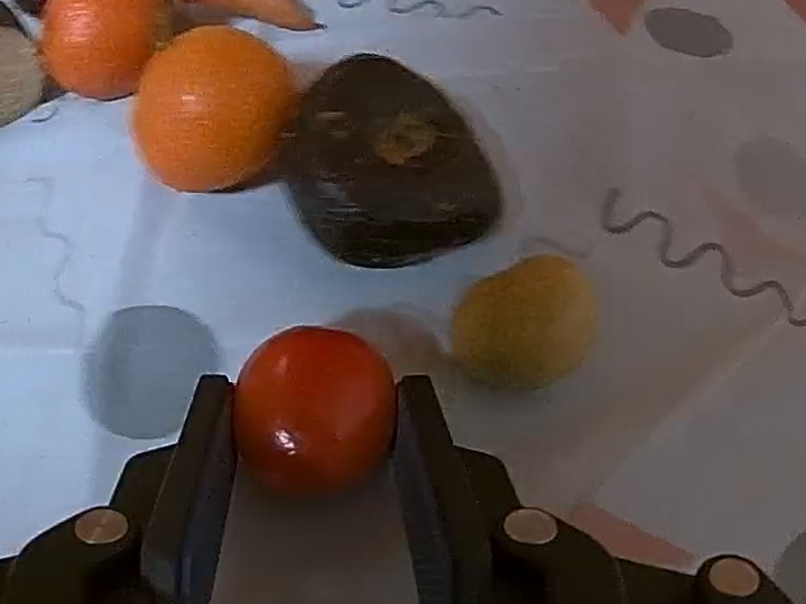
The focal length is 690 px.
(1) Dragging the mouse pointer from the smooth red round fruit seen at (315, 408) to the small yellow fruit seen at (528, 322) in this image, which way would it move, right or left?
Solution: Right.
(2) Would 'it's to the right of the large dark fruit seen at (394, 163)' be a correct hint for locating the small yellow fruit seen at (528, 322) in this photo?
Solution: Yes.
